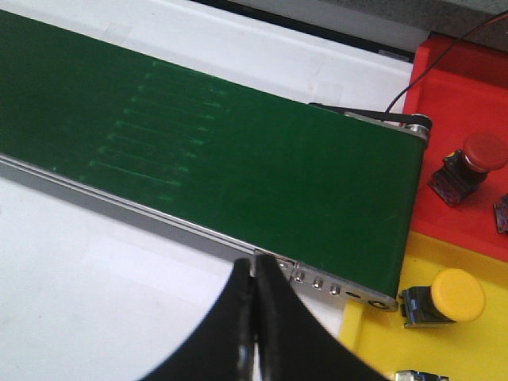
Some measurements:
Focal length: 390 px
The sideways direction that takes the gripper toward the yellow tray at (461, 351) is right.
The gripper is, relative to the red round cap at (486, 152) in this image, on the left.
In image terms, the vertical direction the red tray at (463, 93) must move to reach the yellow tray at (461, 351) is down.
the yellow button is the destination; in depth from the camera, the red tray at (463, 93) goes closer
Horizontal side of the yellow button where the fingertips appear: left
Sideways direction for the red tray at (463, 93) to reach alignment with the gripper, in image terms: left.
